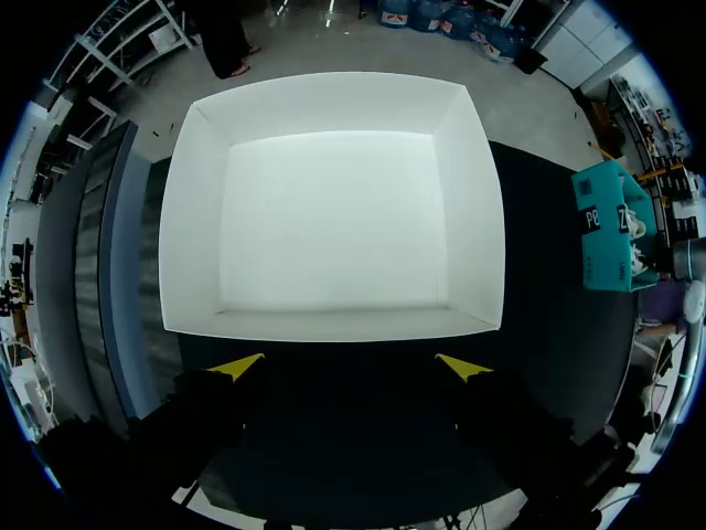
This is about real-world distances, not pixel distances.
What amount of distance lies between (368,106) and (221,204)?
0.284m

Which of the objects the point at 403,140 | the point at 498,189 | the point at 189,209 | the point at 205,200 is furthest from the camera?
the point at 403,140

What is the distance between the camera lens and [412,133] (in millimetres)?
345

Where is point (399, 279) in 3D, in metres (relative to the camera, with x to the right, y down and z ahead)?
(0.074, 0.014, 0.347)

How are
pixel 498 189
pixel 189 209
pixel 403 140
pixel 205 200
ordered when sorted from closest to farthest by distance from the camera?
1. pixel 498 189
2. pixel 189 209
3. pixel 205 200
4. pixel 403 140

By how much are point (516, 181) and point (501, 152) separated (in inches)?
2.56

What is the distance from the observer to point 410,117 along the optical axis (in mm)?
307

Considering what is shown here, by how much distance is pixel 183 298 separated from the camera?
241mm

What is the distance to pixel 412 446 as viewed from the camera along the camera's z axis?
347 millimetres

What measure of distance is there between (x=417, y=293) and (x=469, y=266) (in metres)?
0.095

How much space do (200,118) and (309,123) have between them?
0.176 metres

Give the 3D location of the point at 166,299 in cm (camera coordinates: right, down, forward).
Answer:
(-21.3, 3.3, 20.5)

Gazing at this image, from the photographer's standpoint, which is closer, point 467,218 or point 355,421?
point 467,218

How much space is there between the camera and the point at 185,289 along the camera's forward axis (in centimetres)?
24.7

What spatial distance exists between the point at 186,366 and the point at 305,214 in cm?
36.8

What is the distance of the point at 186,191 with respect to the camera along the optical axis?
0.242 metres

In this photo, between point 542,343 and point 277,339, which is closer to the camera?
point 277,339

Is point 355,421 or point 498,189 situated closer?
point 498,189

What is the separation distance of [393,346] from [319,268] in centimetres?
16.5

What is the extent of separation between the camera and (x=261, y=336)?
215 millimetres

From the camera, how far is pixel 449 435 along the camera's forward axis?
1.140ft

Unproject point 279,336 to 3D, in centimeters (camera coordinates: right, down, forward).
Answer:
(-7.1, 6.5, 22.0)

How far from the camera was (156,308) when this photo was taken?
345mm
